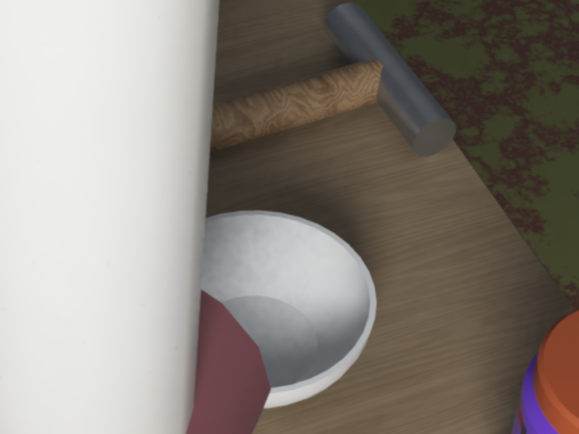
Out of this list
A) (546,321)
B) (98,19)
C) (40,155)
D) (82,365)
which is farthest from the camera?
(546,321)

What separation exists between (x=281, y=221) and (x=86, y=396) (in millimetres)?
313

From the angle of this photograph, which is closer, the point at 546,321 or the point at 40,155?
the point at 40,155

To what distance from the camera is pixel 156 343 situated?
17.04 inches

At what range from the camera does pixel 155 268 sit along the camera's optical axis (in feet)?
1.334

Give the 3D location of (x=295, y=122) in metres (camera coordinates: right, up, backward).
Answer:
(0.003, 0.052, -0.824)

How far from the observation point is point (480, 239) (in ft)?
2.568

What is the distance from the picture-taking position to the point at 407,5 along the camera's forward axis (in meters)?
2.429

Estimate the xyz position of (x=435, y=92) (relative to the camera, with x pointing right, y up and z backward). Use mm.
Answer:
(222, 189, -2281)

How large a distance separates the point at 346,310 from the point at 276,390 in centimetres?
7.7

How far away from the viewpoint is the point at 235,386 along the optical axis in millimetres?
520

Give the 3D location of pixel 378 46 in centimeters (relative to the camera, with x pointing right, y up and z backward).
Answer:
(5.1, 9.7, -84.9)

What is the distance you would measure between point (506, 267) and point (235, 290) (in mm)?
141

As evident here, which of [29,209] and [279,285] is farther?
[279,285]

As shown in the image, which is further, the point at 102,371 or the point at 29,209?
the point at 102,371

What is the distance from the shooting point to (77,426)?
44.4 centimetres

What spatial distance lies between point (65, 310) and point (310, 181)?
0.413m

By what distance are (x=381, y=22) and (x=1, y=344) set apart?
6.622 ft

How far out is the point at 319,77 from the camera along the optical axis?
2.722 ft

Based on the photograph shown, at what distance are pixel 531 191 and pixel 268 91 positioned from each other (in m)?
1.366

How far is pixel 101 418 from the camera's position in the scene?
1.456ft

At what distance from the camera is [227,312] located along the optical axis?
525 mm

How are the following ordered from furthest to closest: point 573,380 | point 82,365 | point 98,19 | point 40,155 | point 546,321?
1. point 546,321
2. point 573,380
3. point 82,365
4. point 40,155
5. point 98,19
